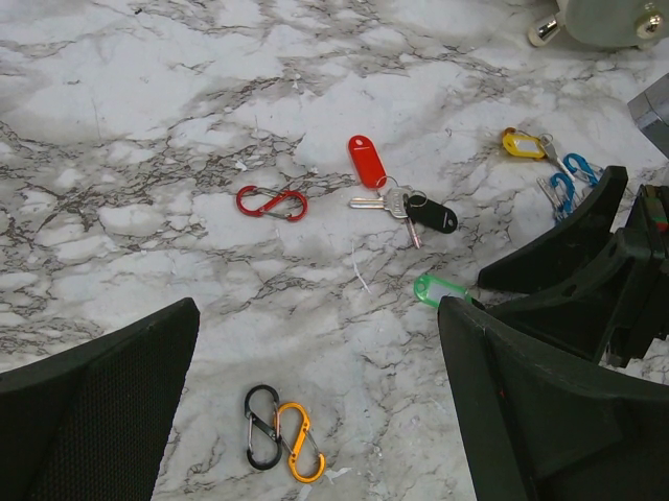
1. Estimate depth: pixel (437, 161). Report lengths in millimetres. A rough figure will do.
350mm.
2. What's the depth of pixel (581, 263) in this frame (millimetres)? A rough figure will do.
284mm.
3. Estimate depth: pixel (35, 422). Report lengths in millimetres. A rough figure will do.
67mm.
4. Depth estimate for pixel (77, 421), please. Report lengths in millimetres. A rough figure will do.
78mm.
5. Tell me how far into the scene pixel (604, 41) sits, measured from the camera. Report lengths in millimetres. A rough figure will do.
409mm.
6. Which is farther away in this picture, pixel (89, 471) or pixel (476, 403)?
Pixel (476, 403).
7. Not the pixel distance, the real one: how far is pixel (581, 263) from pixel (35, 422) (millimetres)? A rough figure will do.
310mm.
